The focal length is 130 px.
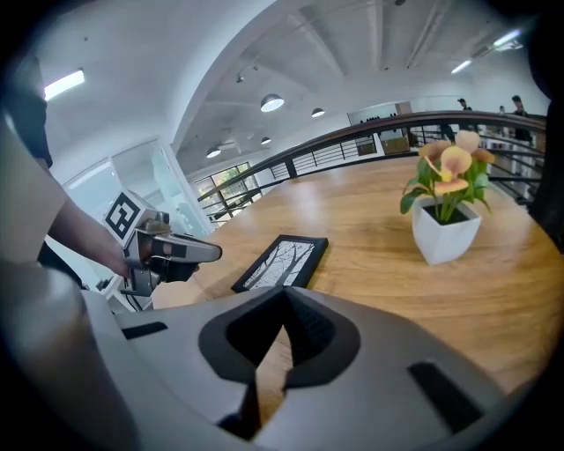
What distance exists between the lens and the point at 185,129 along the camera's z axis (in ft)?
5.268

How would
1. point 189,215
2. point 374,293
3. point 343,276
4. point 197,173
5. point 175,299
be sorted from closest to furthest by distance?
point 374,293
point 343,276
point 175,299
point 189,215
point 197,173

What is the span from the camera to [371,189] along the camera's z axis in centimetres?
35.1

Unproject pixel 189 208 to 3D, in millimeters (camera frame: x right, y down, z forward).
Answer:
(-1772, -264, 2226)

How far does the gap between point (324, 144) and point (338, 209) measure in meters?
0.721

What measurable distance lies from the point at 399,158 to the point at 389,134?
545.2 cm

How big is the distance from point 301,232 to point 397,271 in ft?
0.649

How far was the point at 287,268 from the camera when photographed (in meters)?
0.209

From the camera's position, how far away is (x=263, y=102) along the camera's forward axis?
6.856ft

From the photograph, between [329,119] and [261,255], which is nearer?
[261,255]

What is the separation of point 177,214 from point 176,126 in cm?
203.5

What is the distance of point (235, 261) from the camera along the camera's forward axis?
0.967 feet

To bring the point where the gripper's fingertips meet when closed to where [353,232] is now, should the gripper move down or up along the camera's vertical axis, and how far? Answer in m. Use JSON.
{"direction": "up", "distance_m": 0.033}

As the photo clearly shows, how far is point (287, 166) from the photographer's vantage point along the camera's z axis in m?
1.079

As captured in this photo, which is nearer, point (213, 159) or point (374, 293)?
point (374, 293)

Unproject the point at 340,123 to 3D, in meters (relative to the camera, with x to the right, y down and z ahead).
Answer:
(2.269, -3.896, 4.317)

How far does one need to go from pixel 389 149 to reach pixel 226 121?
5.787 meters

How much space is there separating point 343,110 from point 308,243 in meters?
6.354

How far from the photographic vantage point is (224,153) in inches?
175.31

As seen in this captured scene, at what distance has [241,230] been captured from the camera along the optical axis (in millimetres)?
453

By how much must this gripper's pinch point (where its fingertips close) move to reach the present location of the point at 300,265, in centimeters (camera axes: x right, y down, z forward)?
(3.4, 1.6, 9.7)

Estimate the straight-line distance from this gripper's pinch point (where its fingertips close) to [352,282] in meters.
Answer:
0.109

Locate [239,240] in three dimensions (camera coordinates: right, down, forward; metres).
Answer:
(-0.132, 0.054, 0.389)

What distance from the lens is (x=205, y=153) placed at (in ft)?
13.033

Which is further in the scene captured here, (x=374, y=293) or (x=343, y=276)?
(x=343, y=276)

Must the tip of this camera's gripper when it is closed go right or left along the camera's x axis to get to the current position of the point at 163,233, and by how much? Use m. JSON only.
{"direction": "left", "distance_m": 0.179}

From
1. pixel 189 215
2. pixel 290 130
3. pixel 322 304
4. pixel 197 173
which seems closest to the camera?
pixel 322 304
